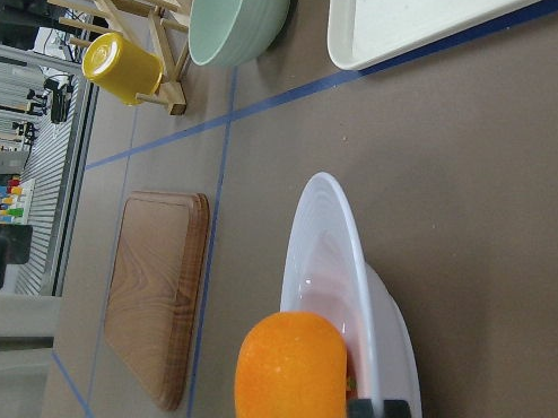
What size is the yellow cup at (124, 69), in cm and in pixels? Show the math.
Physical size ~ 9.4 cm
Edges: (89, 46), (156, 90)
Size in the image = sqrt((156 - 89)**2 + (90 - 46)**2) = 80 px
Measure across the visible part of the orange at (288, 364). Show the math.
Physical size ~ 5.3 cm
Edges: (237, 364), (346, 364)
Size in the image = 346 - 237 = 109 px
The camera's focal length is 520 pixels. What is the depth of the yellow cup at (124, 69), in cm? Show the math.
Depth = focal length * physical size / size in the image = 520 * 9.4 / 80 = 61.1 cm
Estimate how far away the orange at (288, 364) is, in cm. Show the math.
Depth = focal length * physical size / size in the image = 520 * 5.3 / 109 = 25.3 cm
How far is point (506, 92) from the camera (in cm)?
24.9
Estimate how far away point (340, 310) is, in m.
0.284
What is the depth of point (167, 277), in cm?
55.4
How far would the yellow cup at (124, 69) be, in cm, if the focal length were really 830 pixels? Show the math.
Depth = focal length * physical size / size in the image = 830 * 9.4 / 80 = 97.5 cm
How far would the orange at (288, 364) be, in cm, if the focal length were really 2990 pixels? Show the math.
Depth = focal length * physical size / size in the image = 2990 * 5.3 / 109 = 145.4 cm
